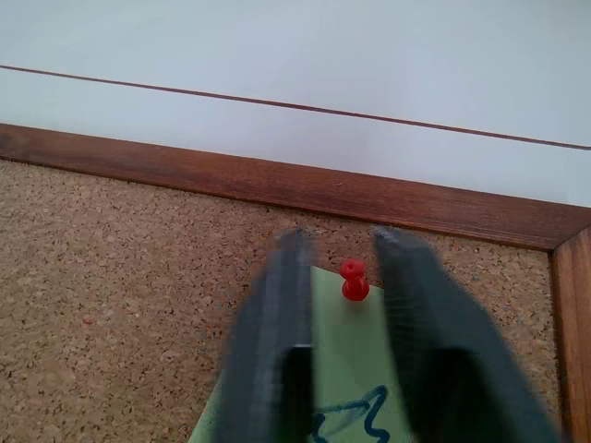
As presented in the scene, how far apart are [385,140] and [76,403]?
148mm

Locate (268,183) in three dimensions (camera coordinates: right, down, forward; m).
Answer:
(-0.009, -0.014, 0.138)

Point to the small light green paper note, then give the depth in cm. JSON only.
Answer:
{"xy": [355, 370], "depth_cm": 10.0}

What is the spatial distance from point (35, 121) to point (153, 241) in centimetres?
12.3

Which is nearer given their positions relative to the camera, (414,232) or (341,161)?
(414,232)

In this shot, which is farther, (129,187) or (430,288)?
(129,187)

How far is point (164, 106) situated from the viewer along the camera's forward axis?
0.613 ft

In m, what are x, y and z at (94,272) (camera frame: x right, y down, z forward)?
(-0.067, 0.018, 0.122)

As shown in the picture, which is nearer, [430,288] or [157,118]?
[430,288]

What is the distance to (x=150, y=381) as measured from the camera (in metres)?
0.102

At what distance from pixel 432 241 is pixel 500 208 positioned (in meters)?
0.027

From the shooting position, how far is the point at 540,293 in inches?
4.24

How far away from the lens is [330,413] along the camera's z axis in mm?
95

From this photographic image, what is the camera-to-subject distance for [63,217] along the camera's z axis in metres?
0.136

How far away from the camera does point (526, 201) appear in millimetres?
122

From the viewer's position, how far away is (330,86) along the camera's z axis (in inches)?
7.26

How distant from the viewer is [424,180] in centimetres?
14.7

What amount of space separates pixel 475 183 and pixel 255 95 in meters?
0.113
